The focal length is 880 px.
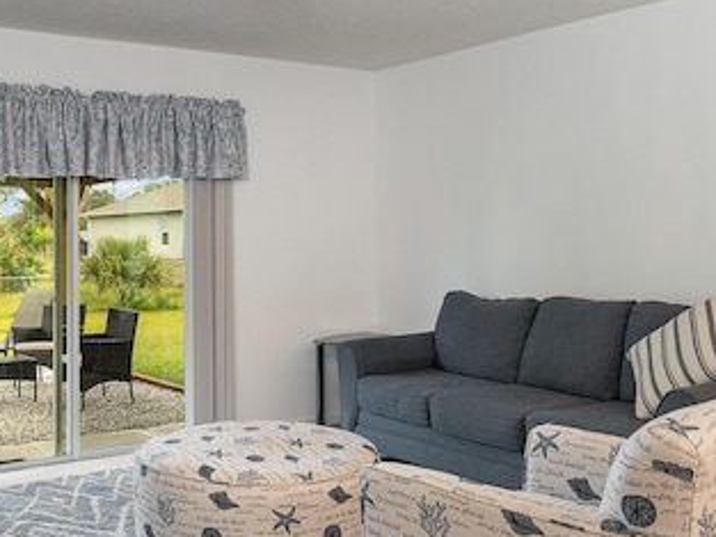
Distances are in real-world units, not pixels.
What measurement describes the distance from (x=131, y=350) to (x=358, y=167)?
206cm

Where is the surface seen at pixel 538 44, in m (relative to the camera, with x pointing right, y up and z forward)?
(1.03, 1.30, 5.19)

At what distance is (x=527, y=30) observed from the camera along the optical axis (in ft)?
16.9

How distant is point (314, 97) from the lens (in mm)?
5953

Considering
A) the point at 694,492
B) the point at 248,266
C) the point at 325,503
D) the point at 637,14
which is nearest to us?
the point at 694,492

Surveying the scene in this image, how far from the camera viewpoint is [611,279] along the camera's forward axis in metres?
4.92

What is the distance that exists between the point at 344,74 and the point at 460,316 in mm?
2002

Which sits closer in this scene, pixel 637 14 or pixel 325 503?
pixel 325 503

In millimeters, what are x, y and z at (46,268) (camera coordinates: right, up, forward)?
(-1817, -3, 4945)

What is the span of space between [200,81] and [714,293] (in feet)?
10.2

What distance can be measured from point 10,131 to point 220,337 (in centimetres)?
180

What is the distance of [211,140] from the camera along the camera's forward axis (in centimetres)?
538

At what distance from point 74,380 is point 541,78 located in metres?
3.23

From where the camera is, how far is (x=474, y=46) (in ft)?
18.1

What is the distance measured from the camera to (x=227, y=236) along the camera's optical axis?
5.51 meters

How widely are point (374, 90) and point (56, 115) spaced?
2394 millimetres

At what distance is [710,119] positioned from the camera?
14.7 feet

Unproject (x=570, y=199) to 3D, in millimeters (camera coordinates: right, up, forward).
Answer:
(1169, 389, 5086)

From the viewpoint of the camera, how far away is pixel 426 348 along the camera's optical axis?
5.23m

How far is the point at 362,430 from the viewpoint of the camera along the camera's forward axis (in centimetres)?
492

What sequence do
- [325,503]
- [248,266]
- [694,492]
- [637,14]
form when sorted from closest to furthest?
1. [694,492]
2. [325,503]
3. [637,14]
4. [248,266]

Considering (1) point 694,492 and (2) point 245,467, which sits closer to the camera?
(1) point 694,492
